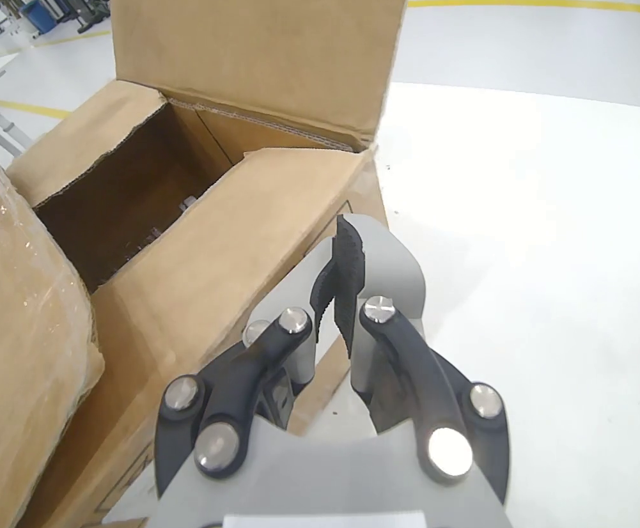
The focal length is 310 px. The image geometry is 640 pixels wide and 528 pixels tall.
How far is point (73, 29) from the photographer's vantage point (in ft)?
13.259

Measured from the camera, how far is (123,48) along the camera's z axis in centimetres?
27.2

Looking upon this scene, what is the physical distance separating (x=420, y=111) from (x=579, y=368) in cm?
31.9

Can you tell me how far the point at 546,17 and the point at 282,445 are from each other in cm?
211.1

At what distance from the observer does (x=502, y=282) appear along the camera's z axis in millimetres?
244

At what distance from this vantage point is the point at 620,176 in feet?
0.812

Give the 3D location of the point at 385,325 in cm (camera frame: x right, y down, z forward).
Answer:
(1.7, 1.7, 8.4)

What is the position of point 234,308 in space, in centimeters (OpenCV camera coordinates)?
(-3.7, 1.9, 13.1)

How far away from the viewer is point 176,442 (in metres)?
0.068

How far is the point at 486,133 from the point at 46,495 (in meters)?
0.415

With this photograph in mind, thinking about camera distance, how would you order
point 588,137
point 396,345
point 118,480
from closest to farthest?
point 396,345, point 118,480, point 588,137

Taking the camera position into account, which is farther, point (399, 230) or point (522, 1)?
point (522, 1)

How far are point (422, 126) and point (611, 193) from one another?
0.205 meters

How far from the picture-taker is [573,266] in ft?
0.756

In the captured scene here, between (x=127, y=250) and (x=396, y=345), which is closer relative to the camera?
(x=396, y=345)

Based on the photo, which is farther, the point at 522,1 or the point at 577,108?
the point at 522,1

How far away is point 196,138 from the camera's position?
0.939 feet

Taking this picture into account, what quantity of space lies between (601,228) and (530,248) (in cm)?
6.3

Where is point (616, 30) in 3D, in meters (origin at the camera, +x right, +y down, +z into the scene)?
(1.355, -1.063, 1.131)

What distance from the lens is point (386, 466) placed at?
5.9 cm

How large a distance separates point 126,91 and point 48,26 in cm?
679.5

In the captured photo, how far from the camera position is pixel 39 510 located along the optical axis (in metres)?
0.104

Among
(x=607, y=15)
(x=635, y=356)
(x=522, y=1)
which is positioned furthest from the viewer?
(x=522, y=1)
